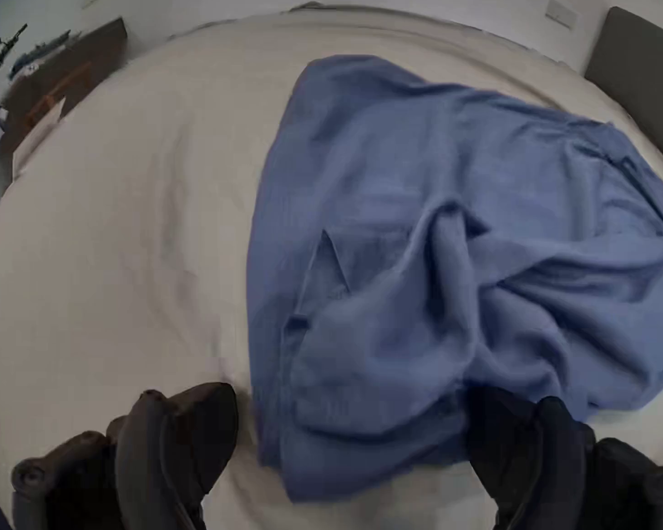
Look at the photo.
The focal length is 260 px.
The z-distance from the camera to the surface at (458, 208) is one hundred fifty-nine millimetres.
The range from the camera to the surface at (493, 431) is eighty-three millimetres.
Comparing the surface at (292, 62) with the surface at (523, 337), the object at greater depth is the surface at (292, 62).
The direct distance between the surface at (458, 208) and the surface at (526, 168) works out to one hundred thirty-one millimetres.
